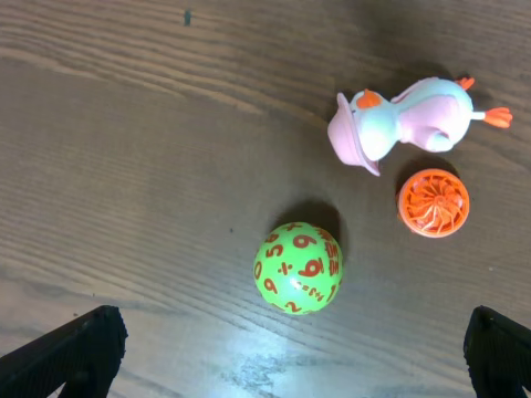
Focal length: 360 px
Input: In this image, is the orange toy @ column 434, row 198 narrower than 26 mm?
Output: Nope
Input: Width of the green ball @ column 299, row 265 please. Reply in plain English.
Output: For the green ball @ column 299, row 265, the width is 60 mm.
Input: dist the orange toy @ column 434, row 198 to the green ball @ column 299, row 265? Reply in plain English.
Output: The straight-line distance between the orange toy @ column 434, row 198 and the green ball @ column 299, row 265 is 116 mm.
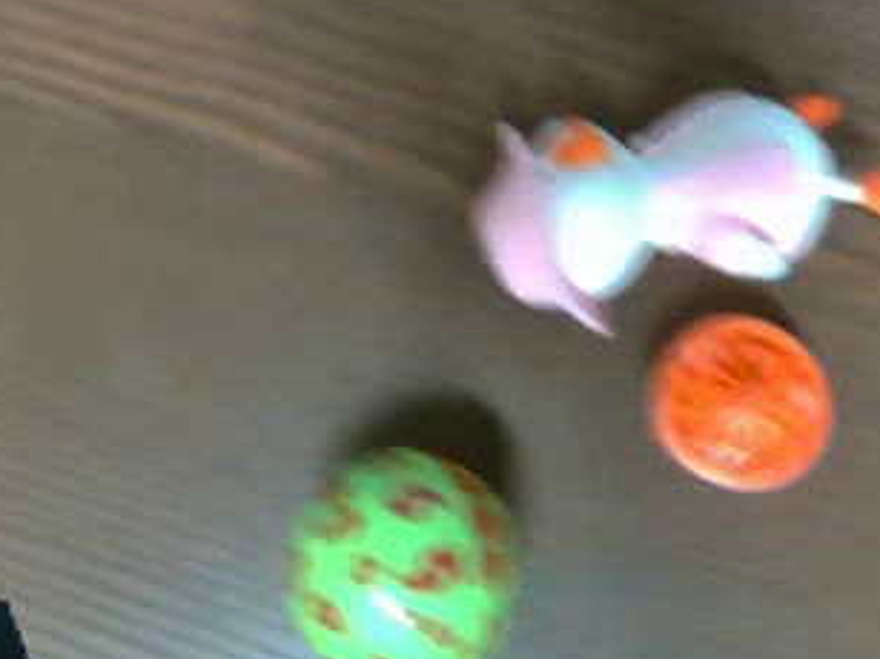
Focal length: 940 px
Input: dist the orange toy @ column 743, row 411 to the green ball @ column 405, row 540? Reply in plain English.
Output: The straight-line distance between the orange toy @ column 743, row 411 and the green ball @ column 405, row 540 is 112 mm.
